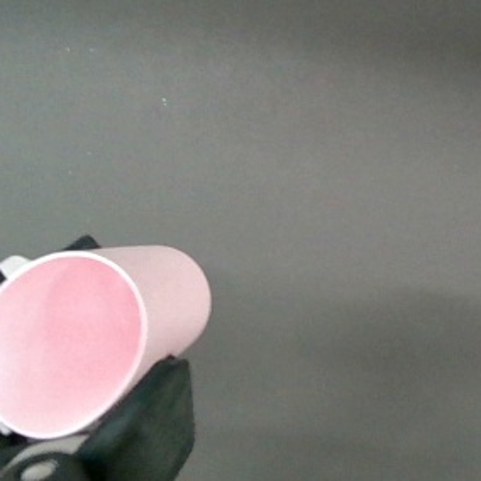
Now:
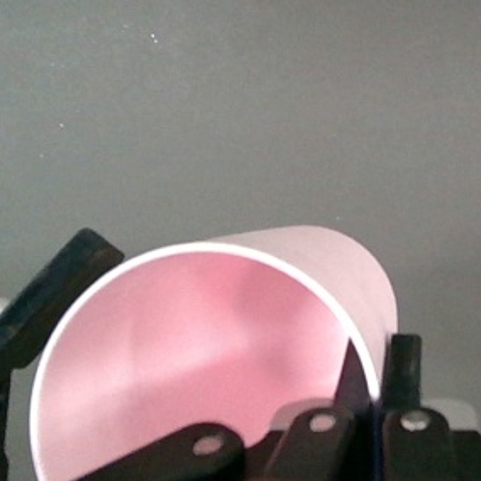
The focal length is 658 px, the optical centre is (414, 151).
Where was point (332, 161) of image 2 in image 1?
[274, 212]
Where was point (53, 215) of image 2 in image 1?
[69, 217]
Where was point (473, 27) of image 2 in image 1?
[391, 130]
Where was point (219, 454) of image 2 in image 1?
on the gripper
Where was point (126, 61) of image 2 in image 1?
[142, 114]
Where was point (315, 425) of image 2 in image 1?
on the gripper
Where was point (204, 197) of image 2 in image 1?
[178, 222]
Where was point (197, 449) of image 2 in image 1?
on the gripper
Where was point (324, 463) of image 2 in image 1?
on the gripper
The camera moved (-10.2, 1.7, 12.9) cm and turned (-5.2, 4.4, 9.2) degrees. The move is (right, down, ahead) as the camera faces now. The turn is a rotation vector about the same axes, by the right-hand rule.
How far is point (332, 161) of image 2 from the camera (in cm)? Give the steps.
Same point in image 1: (274, 212)
Lens distortion: small
Corrected for the turn = (274, 212) rotated by (5.2, -4.4, -9.2) degrees = (228, 179)
Shift in x = 228 - 332 = -104 px
Pixels from centre = 228 - 414 = -186 px
Depth = (focal length * move right - pixels from centre * move ahead) / shift = (658 * (-10.2) - (-186) * 12.9) / (-104) = (-6711.6 - (-2399.4)) / (-104) = -4312.2 / (-104) = 41.5 cm
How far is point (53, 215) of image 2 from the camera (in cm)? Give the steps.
Same point in image 1: (69, 217)
Lens distortion: small
Corrected for the turn = (69, 217) rotated by (5.2, -4.4, -9.2) degrees = (16, 219)
Shift in x = 16 - 53 = -37 px
Pixels from centre = 16 - 414 = -398 px
Depth = (focal length * move right - pixels from centre * move ahead) / shift = (658 * (-10.2) - (-398) * 12.9) / (-37) = (-6711.6 - (-5134.2)) / (-37) = -1577.4 / (-37) = 42.6 cm
